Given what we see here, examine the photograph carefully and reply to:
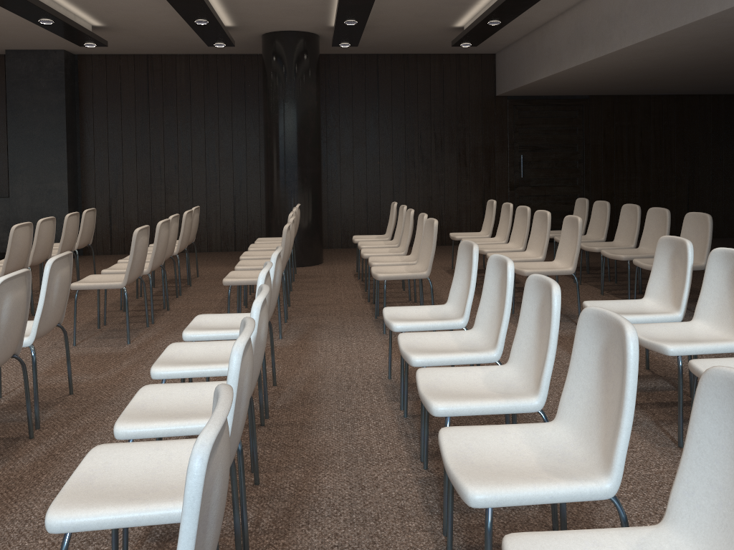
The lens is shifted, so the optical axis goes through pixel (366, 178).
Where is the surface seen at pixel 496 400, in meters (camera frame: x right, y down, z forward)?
(0.49, 0.84, 2.37)

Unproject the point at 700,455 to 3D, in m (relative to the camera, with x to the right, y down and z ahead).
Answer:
(0.79, 0.66, 1.49)

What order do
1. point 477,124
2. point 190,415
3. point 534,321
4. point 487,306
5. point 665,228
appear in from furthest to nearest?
point 477,124 > point 665,228 > point 487,306 > point 534,321 > point 190,415

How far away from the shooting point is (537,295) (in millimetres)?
2662

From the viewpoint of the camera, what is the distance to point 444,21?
7.90m

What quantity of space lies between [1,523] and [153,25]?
21.2 ft

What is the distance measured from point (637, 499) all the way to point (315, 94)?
22.0 feet

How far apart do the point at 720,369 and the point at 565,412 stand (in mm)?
774

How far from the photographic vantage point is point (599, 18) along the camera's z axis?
660cm

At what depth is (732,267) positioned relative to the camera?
3.30 meters

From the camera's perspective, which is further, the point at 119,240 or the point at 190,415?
the point at 119,240

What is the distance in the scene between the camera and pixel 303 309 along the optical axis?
5.95 meters

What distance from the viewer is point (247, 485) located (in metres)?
2.70

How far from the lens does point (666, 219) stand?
5982mm

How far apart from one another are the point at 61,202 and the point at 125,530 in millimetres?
8245

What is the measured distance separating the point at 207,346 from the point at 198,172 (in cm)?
713

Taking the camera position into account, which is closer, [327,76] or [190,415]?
[190,415]

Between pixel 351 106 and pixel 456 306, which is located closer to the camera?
pixel 456 306

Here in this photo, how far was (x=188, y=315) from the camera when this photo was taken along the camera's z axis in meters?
5.80

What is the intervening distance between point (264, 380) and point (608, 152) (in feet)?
28.3

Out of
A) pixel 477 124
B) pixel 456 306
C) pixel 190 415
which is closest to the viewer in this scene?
pixel 190 415

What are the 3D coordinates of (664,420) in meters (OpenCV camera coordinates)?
(1.57, 1.28, 3.31)

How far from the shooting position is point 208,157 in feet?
32.8
